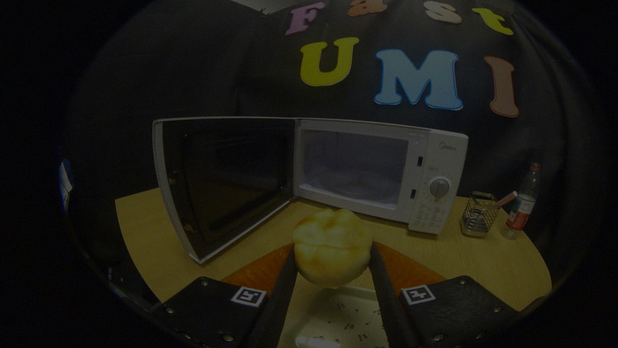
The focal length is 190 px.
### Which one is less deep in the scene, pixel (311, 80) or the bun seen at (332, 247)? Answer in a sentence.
Of the two, pixel (311, 80) and the bun seen at (332, 247), the one nearest the camera is the bun seen at (332, 247).

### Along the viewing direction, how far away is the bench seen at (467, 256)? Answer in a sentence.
The camera is separated from the bench seen at (467, 256) by 0.237 m.

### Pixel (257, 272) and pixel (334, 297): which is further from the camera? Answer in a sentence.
Between pixel (334, 297) and pixel (257, 272), the one that lies farther from the camera is pixel (334, 297).

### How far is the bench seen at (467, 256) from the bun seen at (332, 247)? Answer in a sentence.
Between the bench seen at (467, 256) and the bun seen at (332, 247), the distance is 0.340 m.

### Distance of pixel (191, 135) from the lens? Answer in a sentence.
The image puts pixel (191, 135) at a depth of 0.211 m.

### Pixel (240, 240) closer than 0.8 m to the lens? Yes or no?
yes

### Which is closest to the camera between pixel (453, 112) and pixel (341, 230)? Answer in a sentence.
When pixel (453, 112) and pixel (341, 230) are compared by distance to the camera, the closer is pixel (341, 230).

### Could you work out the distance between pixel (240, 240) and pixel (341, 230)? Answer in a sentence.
The distance of pixel (240, 240) from pixel (341, 230) is about 0.306 m.

